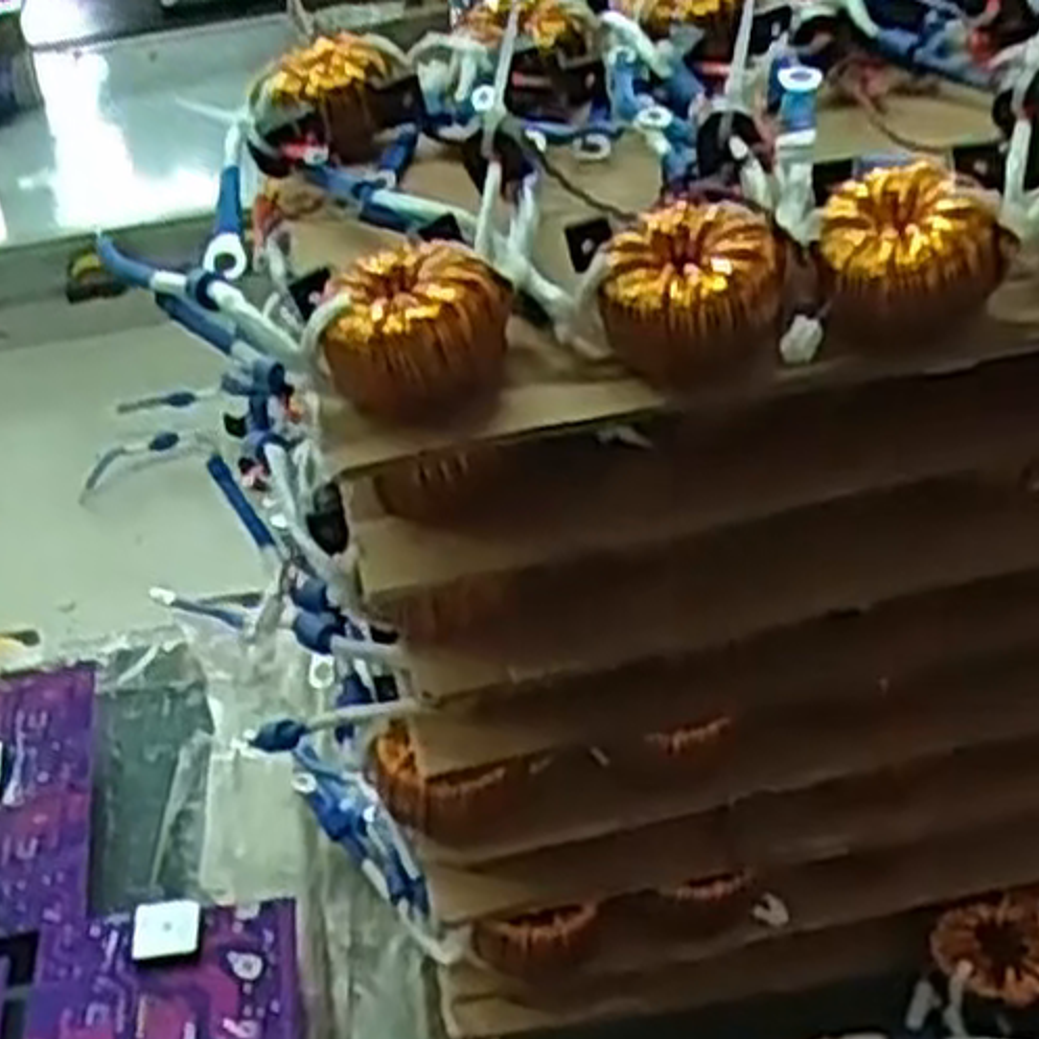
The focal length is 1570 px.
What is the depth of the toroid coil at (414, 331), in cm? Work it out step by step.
Edges: (317, 338), (508, 338)
Actual size ≈ 6.3 cm
Apparent size = 508 − 317 = 191 px
Distance from the camera = focal length × actual size / apparent size = 1570 × 6.3 / 191 = 51.8 cm
